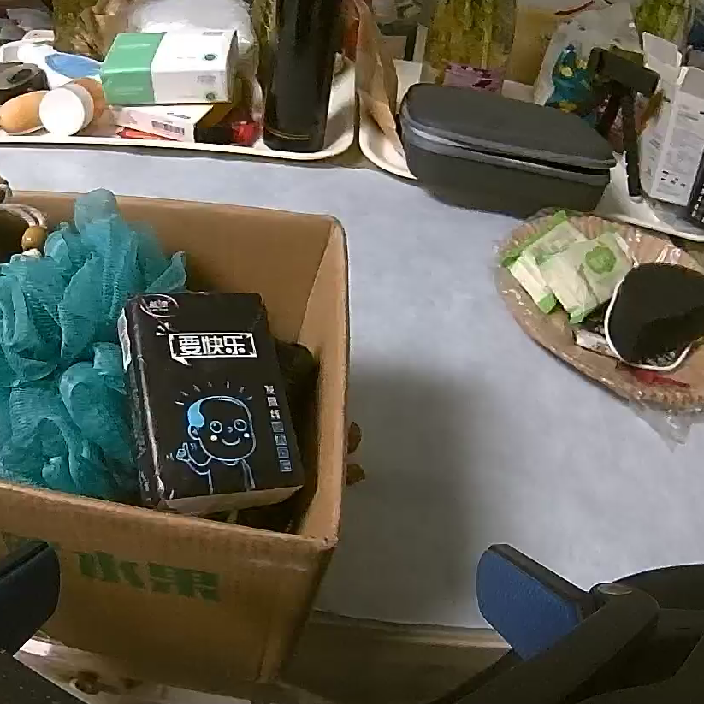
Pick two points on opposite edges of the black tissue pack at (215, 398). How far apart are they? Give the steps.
Real size ≈ 5.3 cm
Edges: (132, 410), (287, 389)
Size in pixels = √((287 − 132)² + (410 − 389)²) = 156 px
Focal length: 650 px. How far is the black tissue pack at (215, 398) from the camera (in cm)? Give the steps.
Distance = focal length × real size / size in pixels = 650 × 5.3 / 156 = 22.1 cm
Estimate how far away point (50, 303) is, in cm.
22.9
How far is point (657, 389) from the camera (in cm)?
43.1
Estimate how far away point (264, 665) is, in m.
0.28
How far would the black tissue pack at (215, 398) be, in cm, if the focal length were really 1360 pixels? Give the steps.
Distance = focal length × real size / size in pixels = 1360 × 5.3 / 156 = 46.2 cm
